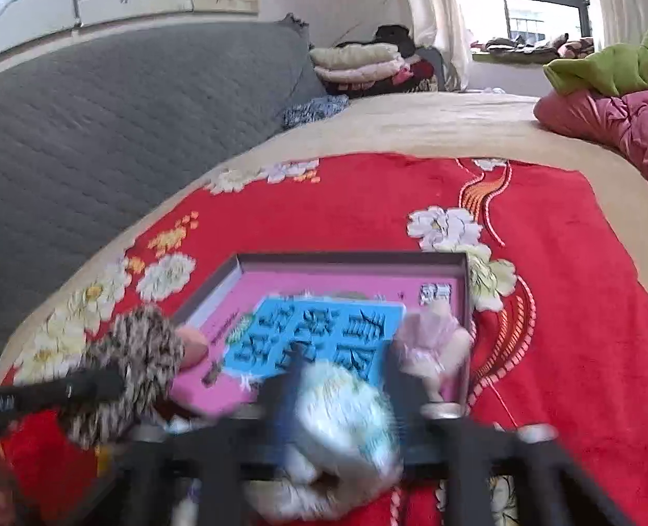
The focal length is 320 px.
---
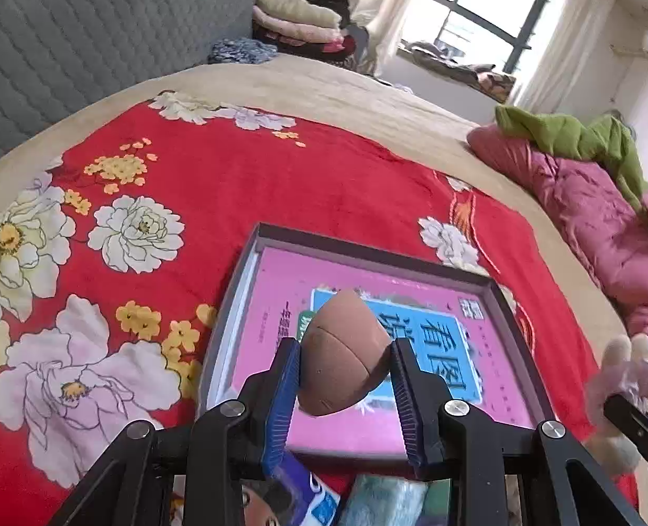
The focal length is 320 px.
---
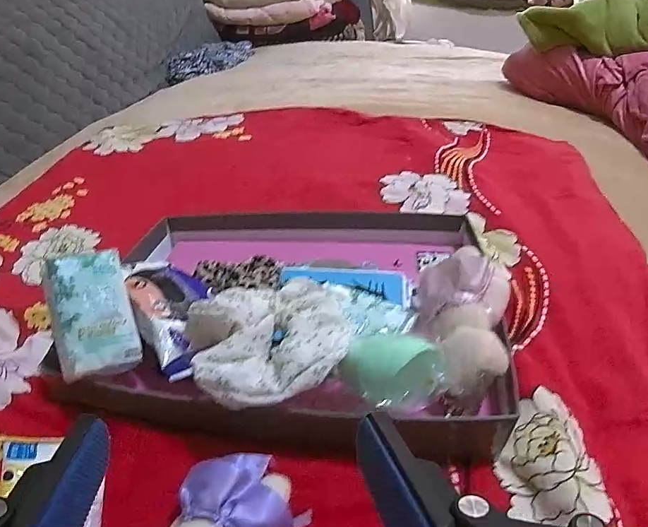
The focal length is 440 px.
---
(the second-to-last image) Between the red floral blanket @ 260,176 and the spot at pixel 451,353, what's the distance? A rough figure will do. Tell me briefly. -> Around 331 millimetres, point to point.
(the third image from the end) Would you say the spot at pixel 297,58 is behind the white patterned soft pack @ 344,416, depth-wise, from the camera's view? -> Yes.
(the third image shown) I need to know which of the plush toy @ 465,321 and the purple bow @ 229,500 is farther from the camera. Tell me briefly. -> Looks like the plush toy.
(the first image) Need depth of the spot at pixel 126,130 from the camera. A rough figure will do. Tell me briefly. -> 685 millimetres from the camera.
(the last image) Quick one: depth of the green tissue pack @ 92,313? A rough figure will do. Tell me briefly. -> 232 millimetres or so.
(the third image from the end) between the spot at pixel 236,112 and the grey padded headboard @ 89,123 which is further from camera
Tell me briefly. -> The farther one is the spot at pixel 236,112.
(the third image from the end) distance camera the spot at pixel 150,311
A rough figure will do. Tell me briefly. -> It's about 215 millimetres away.
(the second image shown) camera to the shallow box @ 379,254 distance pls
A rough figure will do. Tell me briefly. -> Estimated at 358 millimetres.
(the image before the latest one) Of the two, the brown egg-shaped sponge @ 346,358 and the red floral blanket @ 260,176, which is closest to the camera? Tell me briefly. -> Looks like the brown egg-shaped sponge.
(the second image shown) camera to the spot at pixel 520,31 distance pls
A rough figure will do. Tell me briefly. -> Looks like 2374 millimetres.
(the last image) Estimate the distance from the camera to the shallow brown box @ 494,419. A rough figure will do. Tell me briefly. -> I'd estimate 200 millimetres.
